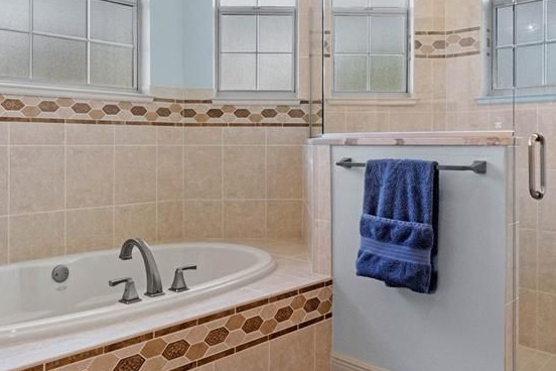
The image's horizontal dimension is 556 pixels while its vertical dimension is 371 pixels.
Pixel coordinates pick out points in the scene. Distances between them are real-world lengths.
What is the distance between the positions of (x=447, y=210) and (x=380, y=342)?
2.08 ft

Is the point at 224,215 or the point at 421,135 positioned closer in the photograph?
the point at 421,135

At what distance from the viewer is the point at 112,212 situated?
2890mm

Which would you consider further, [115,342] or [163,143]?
[163,143]

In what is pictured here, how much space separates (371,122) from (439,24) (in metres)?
0.55

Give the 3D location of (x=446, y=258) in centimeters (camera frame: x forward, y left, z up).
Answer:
(195, -63, -27)

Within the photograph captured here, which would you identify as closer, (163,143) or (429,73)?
(429,73)

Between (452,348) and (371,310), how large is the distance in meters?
0.37

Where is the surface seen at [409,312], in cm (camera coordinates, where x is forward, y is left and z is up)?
(208, -52, -49)

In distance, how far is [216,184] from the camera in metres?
3.22

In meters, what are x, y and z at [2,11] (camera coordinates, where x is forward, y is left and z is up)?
(2.58, 1.38, 0.87)

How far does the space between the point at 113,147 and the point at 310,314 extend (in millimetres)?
1431

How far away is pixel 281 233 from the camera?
3239 mm

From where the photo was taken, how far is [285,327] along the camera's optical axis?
2.13 meters

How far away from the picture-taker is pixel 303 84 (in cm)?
314

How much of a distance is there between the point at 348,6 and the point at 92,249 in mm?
1860

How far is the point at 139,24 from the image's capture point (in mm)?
3078

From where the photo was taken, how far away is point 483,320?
1.87 meters

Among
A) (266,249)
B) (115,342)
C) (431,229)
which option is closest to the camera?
(115,342)

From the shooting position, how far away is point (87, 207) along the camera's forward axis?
2.78 metres

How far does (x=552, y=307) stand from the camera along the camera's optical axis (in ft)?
7.02

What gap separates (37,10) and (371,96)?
1796 millimetres

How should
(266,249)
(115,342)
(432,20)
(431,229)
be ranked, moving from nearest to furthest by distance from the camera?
(115,342)
(431,229)
(432,20)
(266,249)
